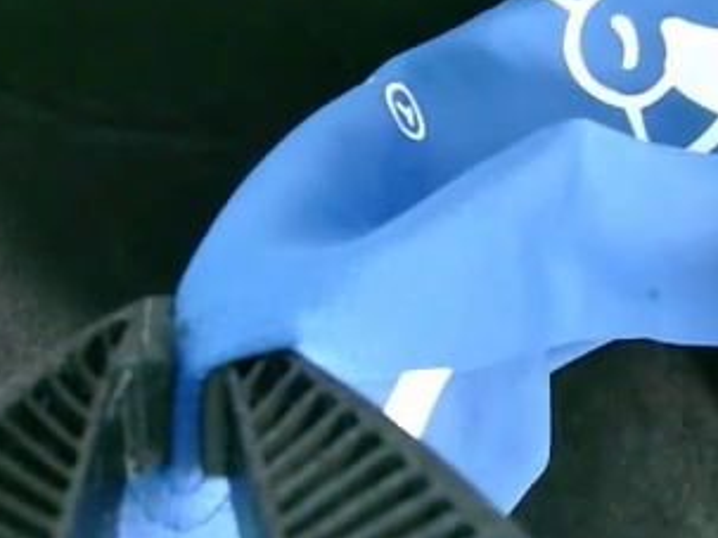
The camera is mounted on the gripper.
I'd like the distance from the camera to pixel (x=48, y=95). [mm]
~235mm

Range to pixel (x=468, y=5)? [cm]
~23.6cm

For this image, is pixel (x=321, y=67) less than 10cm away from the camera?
no

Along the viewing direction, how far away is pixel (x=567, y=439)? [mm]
~241mm

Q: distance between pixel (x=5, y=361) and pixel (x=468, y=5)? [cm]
~12.8cm

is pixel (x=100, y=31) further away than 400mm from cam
no

